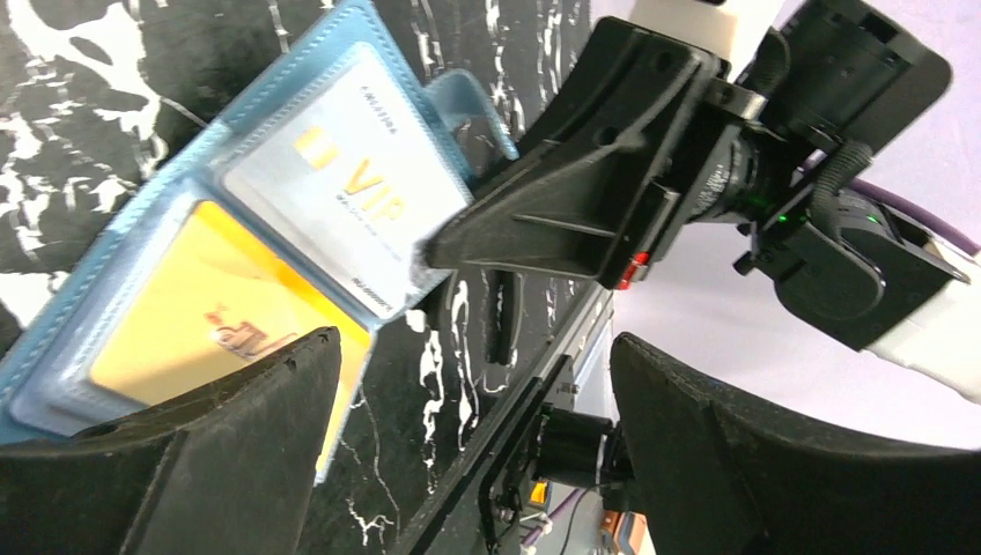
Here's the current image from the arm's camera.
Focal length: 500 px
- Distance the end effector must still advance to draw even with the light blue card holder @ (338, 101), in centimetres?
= 5
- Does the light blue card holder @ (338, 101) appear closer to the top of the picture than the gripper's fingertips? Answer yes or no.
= yes
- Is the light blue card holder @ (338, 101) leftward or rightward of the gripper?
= left
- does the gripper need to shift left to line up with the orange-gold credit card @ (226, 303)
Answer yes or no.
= yes
